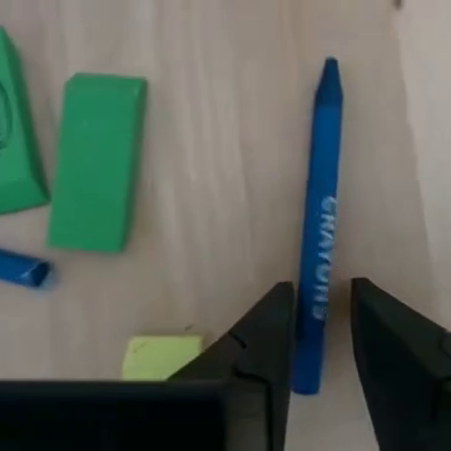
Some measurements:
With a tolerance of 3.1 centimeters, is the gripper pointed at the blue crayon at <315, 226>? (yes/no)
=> Yes
